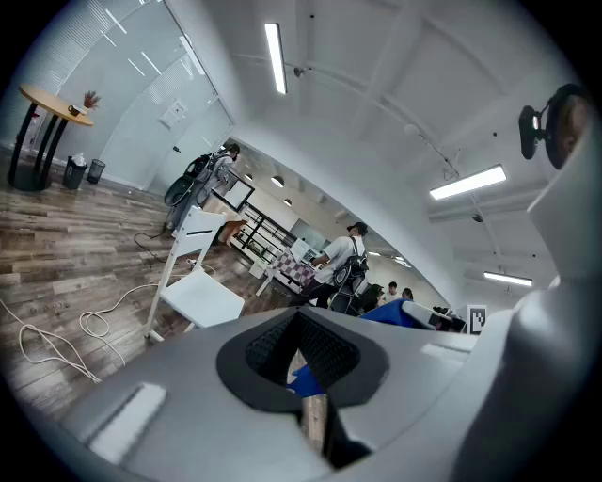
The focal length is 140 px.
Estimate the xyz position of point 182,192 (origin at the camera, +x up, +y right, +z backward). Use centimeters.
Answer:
(59.4, -148.2, -152.2)

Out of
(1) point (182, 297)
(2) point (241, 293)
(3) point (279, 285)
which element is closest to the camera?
(1) point (182, 297)

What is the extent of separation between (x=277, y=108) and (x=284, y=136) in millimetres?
1000

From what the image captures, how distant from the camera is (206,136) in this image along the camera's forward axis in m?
2.411

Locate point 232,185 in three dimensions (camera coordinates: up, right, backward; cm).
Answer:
(84.8, -103.3, -212.7)

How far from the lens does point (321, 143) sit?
9.573 feet

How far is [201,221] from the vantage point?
0.587 metres

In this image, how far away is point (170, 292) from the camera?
51.9cm

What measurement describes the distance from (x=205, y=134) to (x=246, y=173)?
10.125 feet

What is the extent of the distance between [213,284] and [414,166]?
4.008 m

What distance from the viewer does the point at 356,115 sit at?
7.451ft

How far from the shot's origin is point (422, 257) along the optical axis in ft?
9.577

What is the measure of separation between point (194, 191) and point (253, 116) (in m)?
2.900

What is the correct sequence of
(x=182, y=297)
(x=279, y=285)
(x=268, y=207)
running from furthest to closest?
(x=268, y=207)
(x=279, y=285)
(x=182, y=297)

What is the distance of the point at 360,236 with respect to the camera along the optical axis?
1.626 m

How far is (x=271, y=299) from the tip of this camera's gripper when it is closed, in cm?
216.8

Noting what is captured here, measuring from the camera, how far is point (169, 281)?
100.6cm

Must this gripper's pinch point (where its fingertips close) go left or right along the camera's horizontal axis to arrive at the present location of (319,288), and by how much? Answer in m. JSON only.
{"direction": "right", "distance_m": 0.257}

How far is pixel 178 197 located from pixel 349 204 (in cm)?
305.2

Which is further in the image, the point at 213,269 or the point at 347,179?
the point at 347,179

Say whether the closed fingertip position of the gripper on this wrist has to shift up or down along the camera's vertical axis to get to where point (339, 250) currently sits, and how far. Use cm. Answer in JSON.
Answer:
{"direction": "down", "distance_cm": 9.0}

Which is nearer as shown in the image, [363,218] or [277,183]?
[363,218]

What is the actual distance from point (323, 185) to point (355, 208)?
85.1 cm

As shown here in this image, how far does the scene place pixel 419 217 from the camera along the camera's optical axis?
2.904m

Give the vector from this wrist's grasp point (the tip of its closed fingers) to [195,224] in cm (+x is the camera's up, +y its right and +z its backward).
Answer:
(11.1, -44.8, -43.1)

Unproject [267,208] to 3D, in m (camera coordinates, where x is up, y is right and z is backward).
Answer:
(1.141, -1.113, -5.384)

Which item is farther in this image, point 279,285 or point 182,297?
point 279,285
